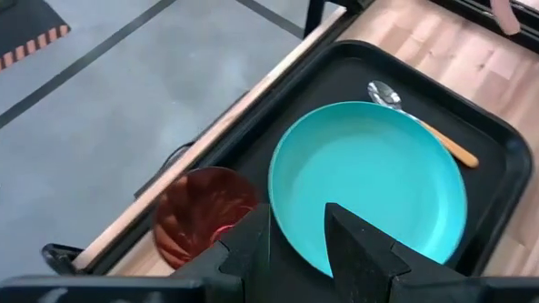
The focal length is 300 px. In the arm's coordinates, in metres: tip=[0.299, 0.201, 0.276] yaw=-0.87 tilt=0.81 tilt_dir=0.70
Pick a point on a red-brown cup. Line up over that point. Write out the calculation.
Red-brown cup: pixel (210, 196)
Spot straight below the gripper: (284, 283)
Error right in the picture ≈ -0.065 m
Error up in the picture ≈ 0.058 m
Picture right, in the arm's axes = (cos(yaw), sin(yaw)) = (cos(-0.87), sin(-0.87)) = (0.645, -0.764)
Picture up, in the arm's axes = (-sin(yaw), cos(yaw)) = (0.764, 0.645)
Move = error right * picture right + error up * picture up = -0.065 * (0.645, -0.764) + 0.058 * (0.764, 0.645) = (0.002, 0.087) m
Goal = tip + move = (0.299, 0.201) + (0.002, 0.087) = (0.301, 0.288) m
Length of the move = sqrt(0.002^2 + 0.087^2) = 0.087 m
Already lined up (within 0.02 m)? 0.087 >= 0.02, so no
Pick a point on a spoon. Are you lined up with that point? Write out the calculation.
Spoon: pixel (384, 95)
Spot straight below the gripper: (284, 283)
Error right in the picture ≈ 0.160 m
Error up in the picture ≈ 0.272 m
Picture right, in the arm's axes = (cos(yaw), sin(yaw)) = (cos(-0.87), sin(-0.87)) = (0.645, -0.764)
Picture up, in the arm's axes = (-sin(yaw), cos(yaw)) = (0.764, 0.645)
Move = error right * picture right + error up * picture up = 0.160 * (0.645, -0.764) + 0.272 * (0.764, 0.645) = (0.311, 0.053) m
Goal = tip + move = (0.299, 0.201) + (0.311, 0.053) = (0.610, 0.254) m
Length of the move = sqrt(0.311^2 + 0.053^2) = 0.315 m
Lined up (within 0.02 m)? 0.315 >= 0.02, so no
